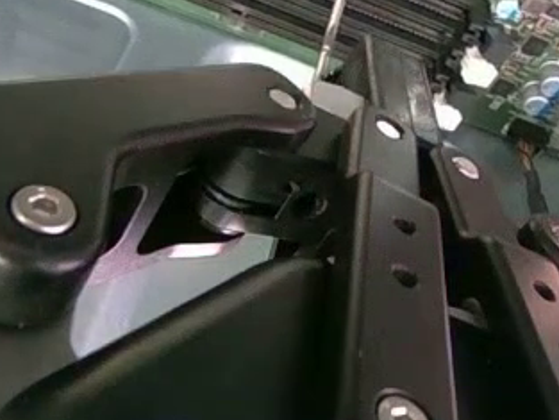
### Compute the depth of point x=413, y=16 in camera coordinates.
20.3 cm

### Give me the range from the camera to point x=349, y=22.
21.0 cm

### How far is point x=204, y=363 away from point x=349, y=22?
15.7 cm

